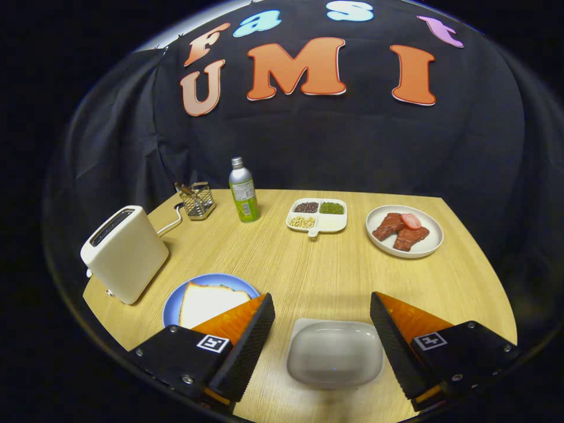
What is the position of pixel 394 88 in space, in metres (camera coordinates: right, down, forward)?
(0.328, -0.473, 0.418)

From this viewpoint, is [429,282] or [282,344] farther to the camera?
[429,282]

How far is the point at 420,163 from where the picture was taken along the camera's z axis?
0.537m

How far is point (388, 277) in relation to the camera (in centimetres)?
30.8

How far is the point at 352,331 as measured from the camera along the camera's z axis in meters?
0.222

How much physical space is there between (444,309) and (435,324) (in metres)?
0.274

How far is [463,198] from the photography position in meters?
0.511

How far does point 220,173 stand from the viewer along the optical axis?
92.1 centimetres

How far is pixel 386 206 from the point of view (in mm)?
481

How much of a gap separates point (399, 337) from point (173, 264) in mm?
490

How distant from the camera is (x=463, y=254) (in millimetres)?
291

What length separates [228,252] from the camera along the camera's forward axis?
0.444 meters

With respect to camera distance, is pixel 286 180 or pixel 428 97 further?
pixel 286 180

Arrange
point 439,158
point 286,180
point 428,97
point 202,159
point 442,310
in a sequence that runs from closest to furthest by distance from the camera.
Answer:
point 442,310 < point 428,97 < point 439,158 < point 286,180 < point 202,159

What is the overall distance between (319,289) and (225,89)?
0.863 metres

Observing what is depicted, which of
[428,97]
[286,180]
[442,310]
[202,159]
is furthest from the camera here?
[202,159]

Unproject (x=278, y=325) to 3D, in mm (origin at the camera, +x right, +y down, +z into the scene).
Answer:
(-17, 212, 266)

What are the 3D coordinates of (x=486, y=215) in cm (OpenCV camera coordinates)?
(85.9, 0.5, 47.0)

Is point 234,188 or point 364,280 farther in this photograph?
point 234,188

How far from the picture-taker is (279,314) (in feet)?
0.932

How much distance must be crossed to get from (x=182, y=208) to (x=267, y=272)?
19.44 inches

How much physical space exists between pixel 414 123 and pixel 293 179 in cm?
52.4

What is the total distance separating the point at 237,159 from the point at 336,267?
0.375m
